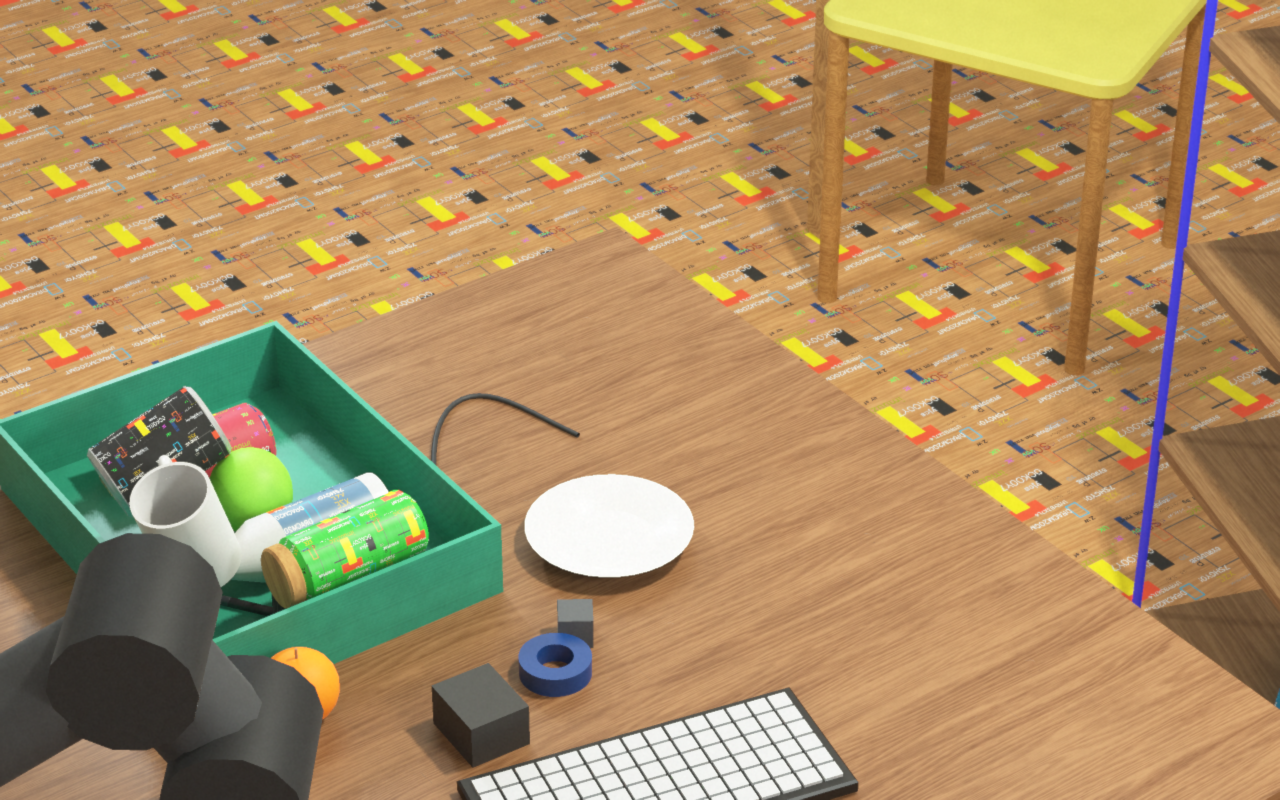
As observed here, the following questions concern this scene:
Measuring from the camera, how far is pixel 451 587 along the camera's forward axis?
256.9 cm

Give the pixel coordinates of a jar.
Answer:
(344, 548)

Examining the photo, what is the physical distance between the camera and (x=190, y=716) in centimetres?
208.3

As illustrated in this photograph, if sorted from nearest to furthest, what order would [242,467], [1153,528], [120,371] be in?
[242,467] → [1153,528] → [120,371]

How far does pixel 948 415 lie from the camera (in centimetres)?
396.4

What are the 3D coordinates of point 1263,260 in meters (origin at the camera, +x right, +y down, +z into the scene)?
(0.696, -0.156, 3.266)

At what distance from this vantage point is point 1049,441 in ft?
12.843

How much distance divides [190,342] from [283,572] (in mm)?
1669

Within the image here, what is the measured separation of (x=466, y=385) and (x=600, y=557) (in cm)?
31.2

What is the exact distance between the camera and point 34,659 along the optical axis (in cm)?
208.7

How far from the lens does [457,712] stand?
7.915 feet

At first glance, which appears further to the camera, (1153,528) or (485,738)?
(1153,528)

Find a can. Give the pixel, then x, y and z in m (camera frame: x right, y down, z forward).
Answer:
(156, 438), at (-0.429, 0.034, 2.598)

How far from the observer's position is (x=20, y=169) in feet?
14.772

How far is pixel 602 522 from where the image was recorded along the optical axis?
2.688m

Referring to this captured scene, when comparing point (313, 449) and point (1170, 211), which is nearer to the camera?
point (313, 449)

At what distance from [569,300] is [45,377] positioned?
1274mm

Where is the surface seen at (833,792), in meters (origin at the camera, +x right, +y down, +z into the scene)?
(0.157, 0.319, 2.382)

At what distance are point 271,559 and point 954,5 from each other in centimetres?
176.5
